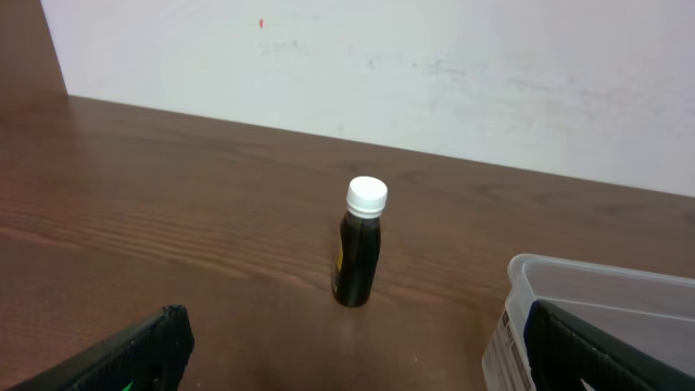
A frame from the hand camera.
Do you know how wide the dark bottle at (361, 229) is? (Unit: centimeters) No need to be exact. Use a full sentence.
The width of the dark bottle at (361, 229) is 3 cm.

How far should the jaws open to grab the white cap at (367, 190)? (Unit: centimeters) No need to be exact. Use a full sentence.
The white cap at (367, 190) has a width of 3 cm.

